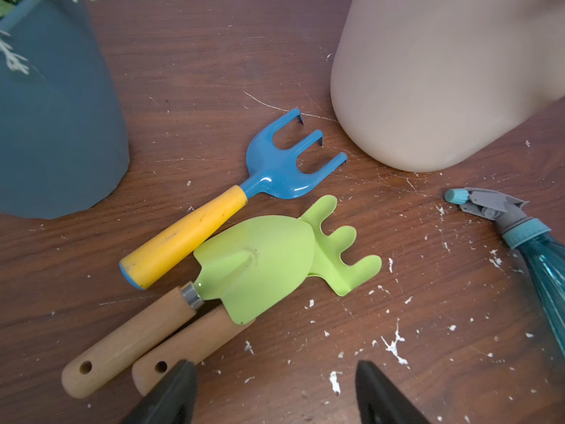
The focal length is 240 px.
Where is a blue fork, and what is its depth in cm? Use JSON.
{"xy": [276, 177], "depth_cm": 20.7}
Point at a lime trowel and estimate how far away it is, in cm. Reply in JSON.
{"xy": [255, 261], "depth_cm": 17.7}
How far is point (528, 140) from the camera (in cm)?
31.8
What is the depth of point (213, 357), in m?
0.17
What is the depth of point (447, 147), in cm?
20.0
